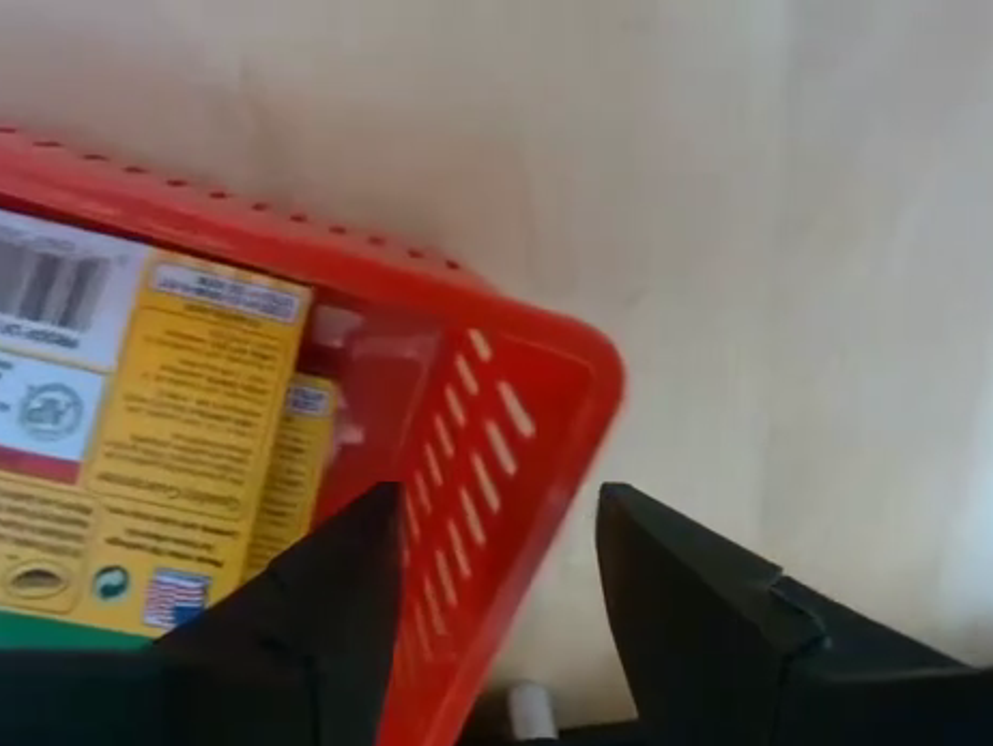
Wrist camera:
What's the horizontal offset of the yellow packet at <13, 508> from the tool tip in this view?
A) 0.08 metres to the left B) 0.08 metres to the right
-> A) 0.08 metres to the left
